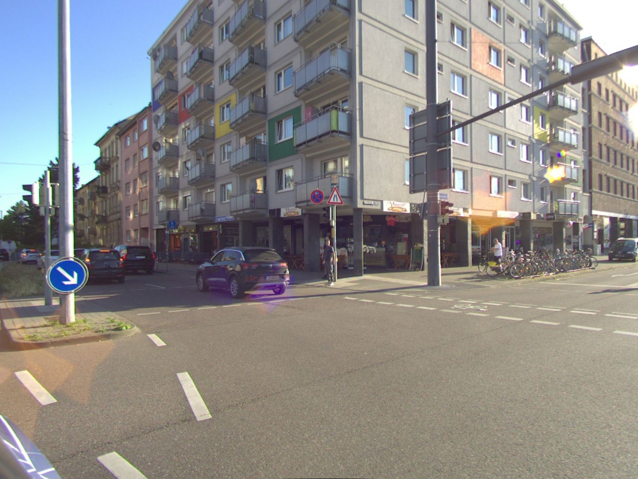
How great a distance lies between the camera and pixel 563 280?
60.1ft

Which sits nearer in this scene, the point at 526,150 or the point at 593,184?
the point at 526,150

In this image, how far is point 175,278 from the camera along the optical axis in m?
22.6

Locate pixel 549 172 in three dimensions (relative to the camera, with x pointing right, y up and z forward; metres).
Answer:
(18.40, 5.21, 31.22)

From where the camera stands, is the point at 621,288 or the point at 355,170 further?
the point at 355,170

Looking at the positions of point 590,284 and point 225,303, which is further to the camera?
point 590,284

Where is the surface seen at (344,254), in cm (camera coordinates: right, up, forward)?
(151, -84, 2333)

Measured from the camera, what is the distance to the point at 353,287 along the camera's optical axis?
51.3 feet

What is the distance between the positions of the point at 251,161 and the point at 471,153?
525 inches

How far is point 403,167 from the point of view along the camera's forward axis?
20033 millimetres

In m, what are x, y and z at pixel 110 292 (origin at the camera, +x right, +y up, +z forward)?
(-7.81, -1.93, 15.13)

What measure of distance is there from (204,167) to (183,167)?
6.71 metres

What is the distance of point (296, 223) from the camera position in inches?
1049

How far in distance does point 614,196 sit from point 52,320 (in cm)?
5100

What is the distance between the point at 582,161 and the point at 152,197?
42.5 metres

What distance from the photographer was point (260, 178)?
25572 mm

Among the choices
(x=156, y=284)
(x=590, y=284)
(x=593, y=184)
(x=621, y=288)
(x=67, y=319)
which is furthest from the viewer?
(x=593, y=184)

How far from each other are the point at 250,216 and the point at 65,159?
52.5 metres

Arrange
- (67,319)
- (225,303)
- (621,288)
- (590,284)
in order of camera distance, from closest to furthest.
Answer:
(67,319) → (225,303) → (621,288) → (590,284)

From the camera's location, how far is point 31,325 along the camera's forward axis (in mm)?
8180

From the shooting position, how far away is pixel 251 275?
38.2 feet

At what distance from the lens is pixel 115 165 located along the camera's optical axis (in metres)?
53.5

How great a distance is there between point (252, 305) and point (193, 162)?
24.7 metres
